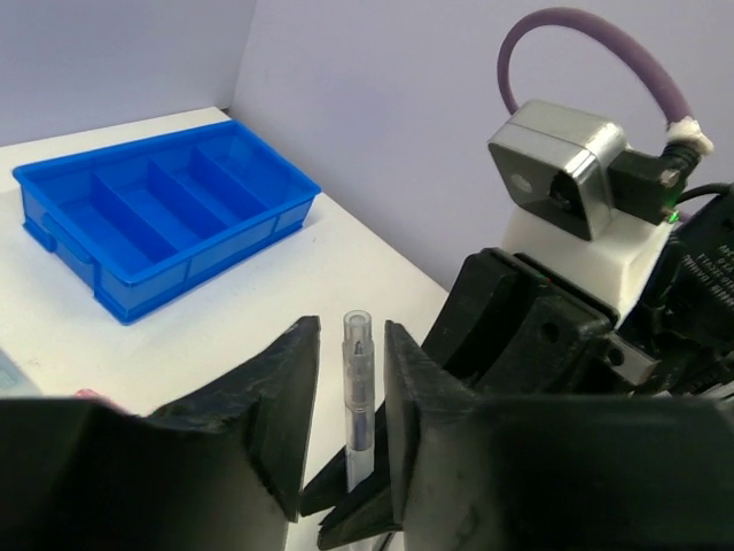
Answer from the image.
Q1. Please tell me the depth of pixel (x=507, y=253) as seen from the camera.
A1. around 191 millimeters

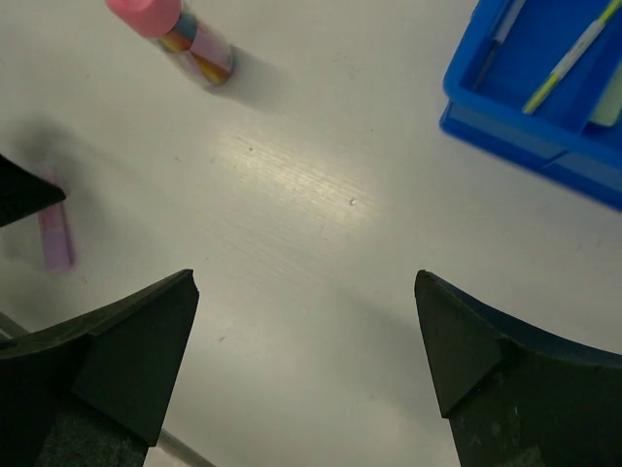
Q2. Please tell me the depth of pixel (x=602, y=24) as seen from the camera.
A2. around 289 millimeters

